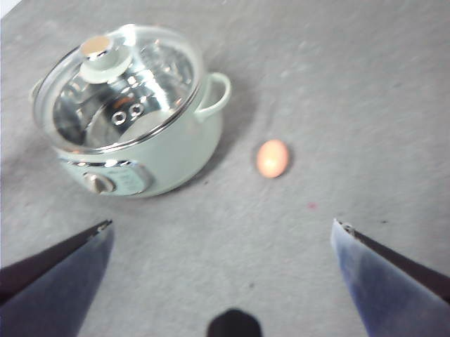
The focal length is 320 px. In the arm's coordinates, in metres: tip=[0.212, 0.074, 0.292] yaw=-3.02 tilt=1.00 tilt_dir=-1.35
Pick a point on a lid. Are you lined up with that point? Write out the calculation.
Lid: pixel (121, 87)
Spot straight below the gripper: (267, 333)
Offset right in the picture ≈ -0.198 m
Offset up in the picture ≈ 0.331 m
Picture right, in the arm's axes = (cos(yaw), sin(yaw)) = (cos(-3.02), sin(-3.02)) = (-0.993, -0.121)
Picture up, in the arm's axes = (-sin(yaw), cos(yaw)) = (0.121, -0.993)
Move = offset right × picture right + offset up × picture up = -0.198 × (-0.993, -0.121) + 0.331 × (0.121, -0.993) = (0.237, -0.305) m
Target = tip + move = (0.212, 0.074) + (0.237, -0.305) = (0.449, -0.231) m
Length of the move = √(0.237² + (-0.305)²) = 0.386 m
Lined up (within 0.02 m)? 0.386 ≥ 0.02, so no
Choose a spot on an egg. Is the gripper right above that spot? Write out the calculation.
Egg: pixel (272, 159)
Spot straight below the gripper: (267, 333)
Offset right in the picture ≈ 0.023 m
Offset up in the picture ≈ 0.209 m
Picture right, in the arm's axes = (cos(yaw), sin(yaw)) = (cos(-3.02), sin(-3.02)) = (-0.993, -0.121)
Picture up, in the arm's axes = (-sin(yaw), cos(yaw)) = (0.121, -0.993)
Move = offset right × picture right + offset up × picture up = 0.023 × (-0.993, -0.121) + 0.209 × (0.121, -0.993) = (0.002, -0.210) m
Target = tip + move = (0.212, 0.074) + (0.002, -0.210) = (0.214, -0.136) m
Length of the move = √(0.002² + (-0.210)²) = 0.210 m
Lined up (within 0.02 m)? 0.210 ≥ 0.02, so no
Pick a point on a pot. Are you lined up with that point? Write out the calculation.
Pot: pixel (130, 104)
Spot straight below the gripper: (267, 333)
Offset right in the picture ≈ -0.196 m
Offset up in the picture ≈ 0.326 m
Picture right, in the arm's axes = (cos(yaw), sin(yaw)) = (cos(-3.02), sin(-3.02)) = (-0.993, -0.121)
Picture up, in the arm's axes = (-sin(yaw), cos(yaw)) = (0.121, -0.993)
Move = offset right × picture right + offset up × picture up = -0.196 × (-0.993, -0.121) + 0.326 × (0.121, -0.993) = (0.234, -0.300) m
Target = tip + move = (0.212, 0.074) + (0.234, -0.300) = (0.446, -0.226) m
Length of the move = √(0.234² + (-0.300)²) = 0.380 m
Lined up (within 0.02 m)? 0.380 ≥ 0.02, so no
